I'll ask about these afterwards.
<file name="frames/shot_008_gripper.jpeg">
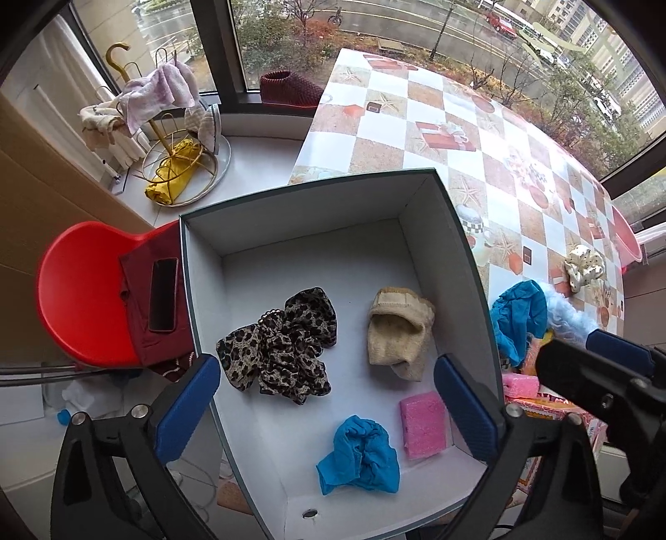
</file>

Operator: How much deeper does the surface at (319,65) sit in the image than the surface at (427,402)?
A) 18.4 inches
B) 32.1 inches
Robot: A) 18.4 inches
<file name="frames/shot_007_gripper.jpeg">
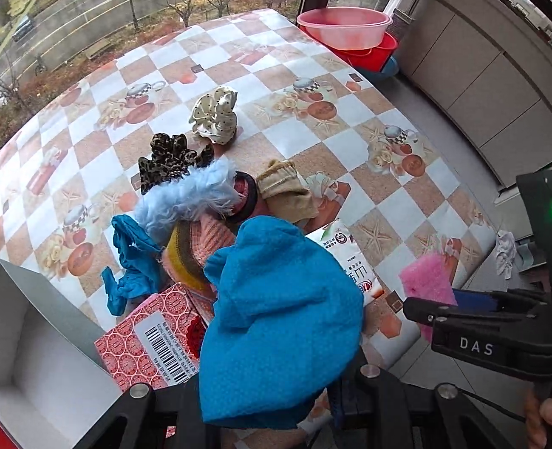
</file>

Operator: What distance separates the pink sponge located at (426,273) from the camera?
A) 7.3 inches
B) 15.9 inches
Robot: A) 7.3 inches
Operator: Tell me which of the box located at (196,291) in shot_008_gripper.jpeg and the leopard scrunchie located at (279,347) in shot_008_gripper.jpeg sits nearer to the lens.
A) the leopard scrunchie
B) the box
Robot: B) the box
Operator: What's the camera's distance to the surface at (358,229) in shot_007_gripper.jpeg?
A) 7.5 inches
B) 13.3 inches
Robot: B) 13.3 inches
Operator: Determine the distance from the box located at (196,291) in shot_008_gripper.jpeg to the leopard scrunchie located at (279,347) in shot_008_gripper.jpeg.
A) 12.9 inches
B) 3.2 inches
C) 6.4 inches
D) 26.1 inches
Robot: B) 3.2 inches
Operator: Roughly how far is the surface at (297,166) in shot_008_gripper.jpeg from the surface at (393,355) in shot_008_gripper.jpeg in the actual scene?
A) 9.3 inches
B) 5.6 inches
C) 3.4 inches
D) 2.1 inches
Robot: A) 9.3 inches
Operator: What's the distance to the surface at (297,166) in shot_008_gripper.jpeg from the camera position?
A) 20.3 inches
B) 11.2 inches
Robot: B) 11.2 inches
